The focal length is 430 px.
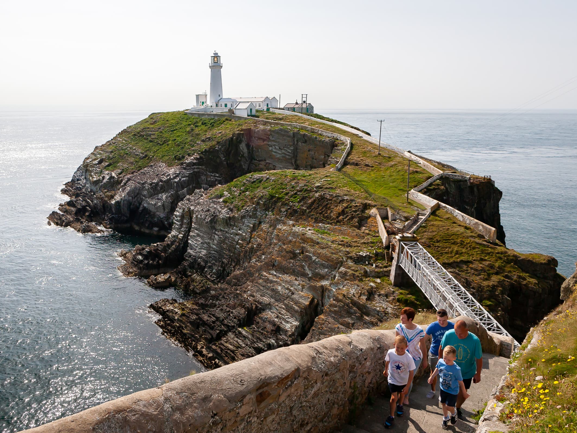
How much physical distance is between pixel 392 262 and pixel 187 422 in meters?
23.2

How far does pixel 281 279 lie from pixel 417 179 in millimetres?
19275

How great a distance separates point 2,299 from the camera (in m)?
38.0

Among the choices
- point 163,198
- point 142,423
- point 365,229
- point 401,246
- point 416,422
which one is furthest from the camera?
point 163,198

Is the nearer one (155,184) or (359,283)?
(359,283)

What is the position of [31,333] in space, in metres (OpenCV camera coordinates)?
(-19.41, 8.85, 32.75)

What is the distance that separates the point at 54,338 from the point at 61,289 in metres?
9.34

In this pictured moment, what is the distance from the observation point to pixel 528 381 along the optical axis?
666 centimetres

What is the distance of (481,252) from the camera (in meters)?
28.1

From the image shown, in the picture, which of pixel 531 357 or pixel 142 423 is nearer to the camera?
pixel 142 423

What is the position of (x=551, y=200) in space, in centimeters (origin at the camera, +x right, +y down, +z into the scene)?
(4378, -260, 6998)

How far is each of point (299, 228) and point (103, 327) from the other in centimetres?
1742

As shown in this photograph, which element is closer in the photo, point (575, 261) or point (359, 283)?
point (359, 283)

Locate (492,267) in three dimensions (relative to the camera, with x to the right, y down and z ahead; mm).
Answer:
(12990, 3233, 26870)

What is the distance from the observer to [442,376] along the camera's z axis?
720 cm

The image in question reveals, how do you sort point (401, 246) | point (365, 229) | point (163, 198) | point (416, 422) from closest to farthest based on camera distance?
point (416, 422) → point (401, 246) → point (365, 229) → point (163, 198)

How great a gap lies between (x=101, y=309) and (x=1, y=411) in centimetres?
1288

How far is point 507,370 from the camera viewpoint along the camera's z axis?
8401 mm

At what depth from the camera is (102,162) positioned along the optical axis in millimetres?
71925

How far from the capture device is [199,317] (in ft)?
111

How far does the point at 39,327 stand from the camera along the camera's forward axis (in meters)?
33.7

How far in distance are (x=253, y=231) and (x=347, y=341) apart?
3221 centimetres

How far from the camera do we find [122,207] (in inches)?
2413
